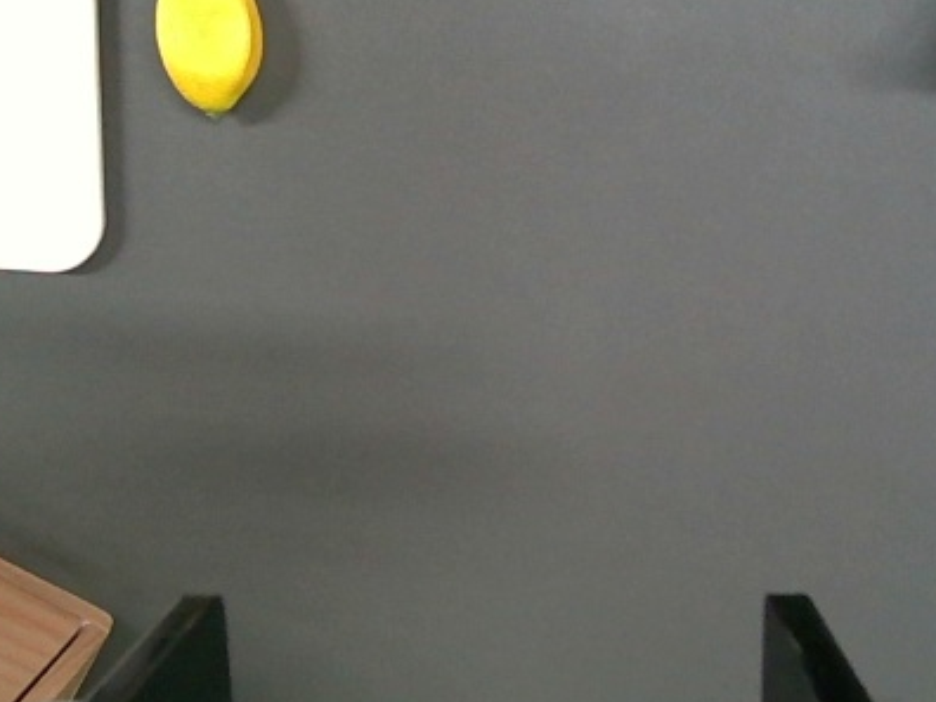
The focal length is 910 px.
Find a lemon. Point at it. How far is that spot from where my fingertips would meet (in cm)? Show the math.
Where the fingertips would meet: at (485, 611), depth: about 15.5 cm
Lemon: at (209, 27), depth: about 51.0 cm
Forward = object depth - fingertip depth = 51.0 - 15.5 = 35.5 cm
Right of the fingertips: about -17.8 cm
Down from the fingertips: about -20.6 cm
Total distance = sqrt(forward^2 + right^2 + down^2) = sqrt(35.5^2 + (-17.8)^2 + (-20.6)^2) = 44.7 cm
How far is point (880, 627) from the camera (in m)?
0.643
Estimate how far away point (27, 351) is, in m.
0.587
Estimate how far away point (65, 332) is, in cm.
58.5
